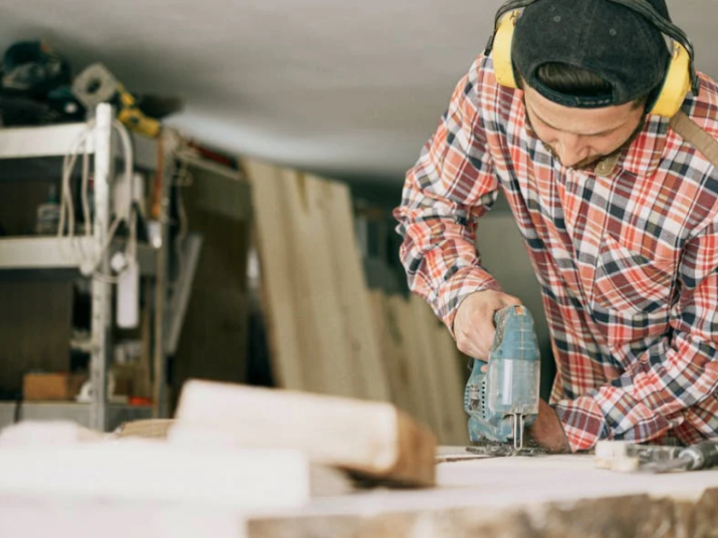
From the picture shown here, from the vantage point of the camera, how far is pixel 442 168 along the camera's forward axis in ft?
6.85

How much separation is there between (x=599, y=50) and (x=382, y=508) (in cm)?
86

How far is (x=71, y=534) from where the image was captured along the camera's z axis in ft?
2.53

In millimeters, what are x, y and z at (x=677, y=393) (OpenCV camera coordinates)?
(541, 212, 1827)

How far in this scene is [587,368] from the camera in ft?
7.10

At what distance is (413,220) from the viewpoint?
6.95 ft

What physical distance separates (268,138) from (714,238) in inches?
178

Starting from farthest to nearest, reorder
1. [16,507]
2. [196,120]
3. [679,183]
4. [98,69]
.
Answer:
[196,120]
[98,69]
[679,183]
[16,507]

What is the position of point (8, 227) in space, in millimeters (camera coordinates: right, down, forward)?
(-1451, -173, 4476)

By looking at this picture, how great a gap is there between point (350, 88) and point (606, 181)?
10.8 feet

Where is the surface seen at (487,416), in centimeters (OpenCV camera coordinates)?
(22, 25, 180)

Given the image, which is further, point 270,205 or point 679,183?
point 270,205

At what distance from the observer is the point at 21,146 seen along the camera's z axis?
3.77 m

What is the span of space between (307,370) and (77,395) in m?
2.34

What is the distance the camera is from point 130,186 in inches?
151

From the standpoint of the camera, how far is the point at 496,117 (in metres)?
1.94

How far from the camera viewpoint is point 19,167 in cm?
410

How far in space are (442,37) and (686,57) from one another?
2.67m

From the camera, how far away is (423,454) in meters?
0.98

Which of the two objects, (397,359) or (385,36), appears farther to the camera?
(397,359)

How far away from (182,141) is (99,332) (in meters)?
1.14

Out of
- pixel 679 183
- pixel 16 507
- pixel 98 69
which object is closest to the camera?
pixel 16 507

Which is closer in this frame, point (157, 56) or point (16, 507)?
point (16, 507)
